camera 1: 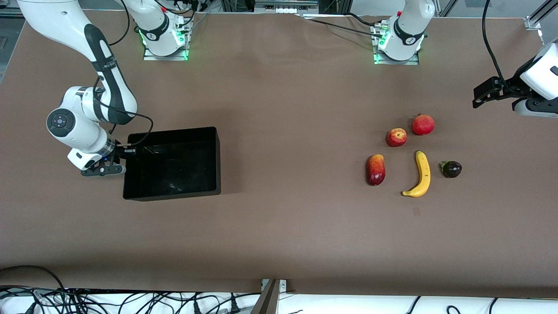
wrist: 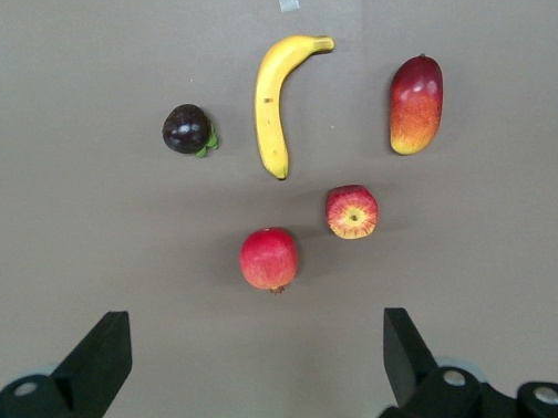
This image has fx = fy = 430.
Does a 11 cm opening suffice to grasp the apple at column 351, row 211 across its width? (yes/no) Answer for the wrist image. Yes
